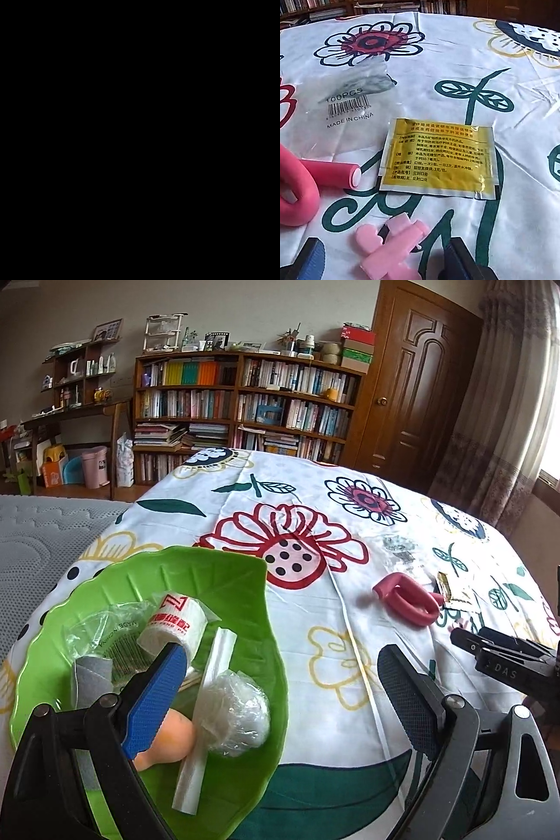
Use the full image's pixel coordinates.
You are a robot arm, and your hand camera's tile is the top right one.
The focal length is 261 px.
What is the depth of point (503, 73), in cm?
22.5
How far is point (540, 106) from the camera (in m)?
0.186
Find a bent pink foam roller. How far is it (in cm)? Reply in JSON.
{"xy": [288, 181], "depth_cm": 14.3}
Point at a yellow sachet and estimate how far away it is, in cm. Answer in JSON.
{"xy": [439, 158], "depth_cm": 15.8}
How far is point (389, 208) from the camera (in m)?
0.146
